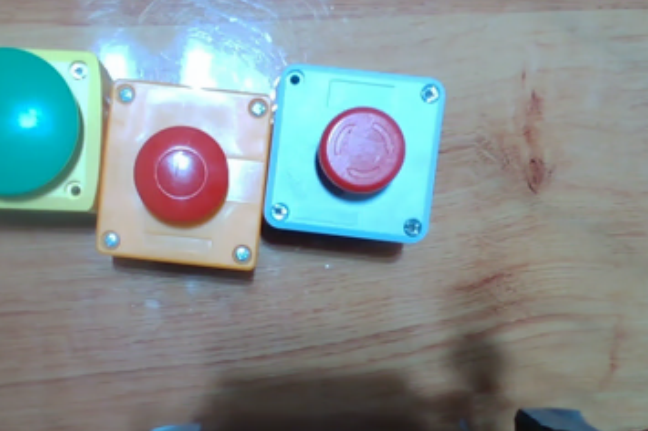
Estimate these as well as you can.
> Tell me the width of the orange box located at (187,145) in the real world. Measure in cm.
7.1 cm
